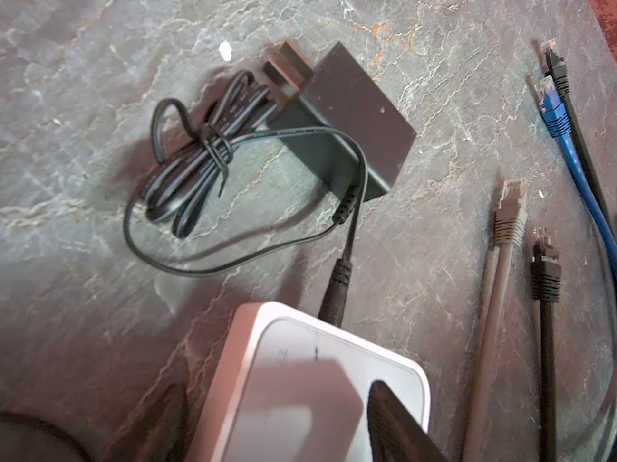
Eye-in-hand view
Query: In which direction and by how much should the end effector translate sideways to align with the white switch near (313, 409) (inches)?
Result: Right 0.4in
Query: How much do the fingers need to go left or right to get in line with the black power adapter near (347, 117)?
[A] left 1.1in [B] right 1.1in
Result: B
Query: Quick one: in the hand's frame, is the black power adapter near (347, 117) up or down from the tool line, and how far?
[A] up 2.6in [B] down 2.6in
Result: A
